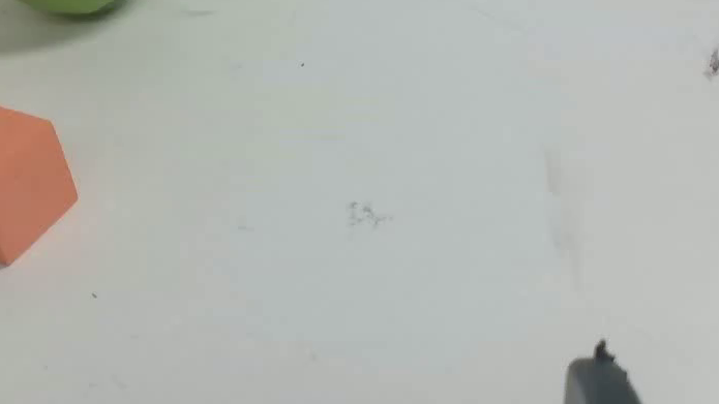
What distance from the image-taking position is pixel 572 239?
0.981 ft

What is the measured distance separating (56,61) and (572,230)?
0.733 ft

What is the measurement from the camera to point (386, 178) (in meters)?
0.325

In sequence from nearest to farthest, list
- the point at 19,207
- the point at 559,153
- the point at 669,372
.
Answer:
the point at 669,372 → the point at 19,207 → the point at 559,153

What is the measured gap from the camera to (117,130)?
352mm

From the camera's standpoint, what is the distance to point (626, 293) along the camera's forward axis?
28.2 cm

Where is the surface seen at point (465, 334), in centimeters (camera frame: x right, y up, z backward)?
(3.1, -3.9, -27.4)

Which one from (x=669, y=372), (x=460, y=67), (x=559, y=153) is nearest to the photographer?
(x=669, y=372)

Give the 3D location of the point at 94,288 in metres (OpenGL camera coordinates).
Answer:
(-0.084, -0.028, -0.295)

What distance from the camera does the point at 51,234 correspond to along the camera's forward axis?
0.315m

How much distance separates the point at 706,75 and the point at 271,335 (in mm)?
193

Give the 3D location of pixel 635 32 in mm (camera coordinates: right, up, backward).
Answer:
(110, 68, -378)

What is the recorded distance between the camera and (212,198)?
0.322m

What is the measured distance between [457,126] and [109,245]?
130mm

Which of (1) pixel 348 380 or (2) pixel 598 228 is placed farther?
(2) pixel 598 228

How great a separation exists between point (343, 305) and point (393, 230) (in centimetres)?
3.5

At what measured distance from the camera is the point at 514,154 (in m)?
0.330

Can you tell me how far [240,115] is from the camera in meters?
0.355

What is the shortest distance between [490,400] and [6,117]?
0.586 feet

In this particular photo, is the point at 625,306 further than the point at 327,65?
No

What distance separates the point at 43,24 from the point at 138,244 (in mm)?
151

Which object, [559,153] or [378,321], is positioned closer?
[378,321]

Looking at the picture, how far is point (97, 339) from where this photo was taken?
280 millimetres
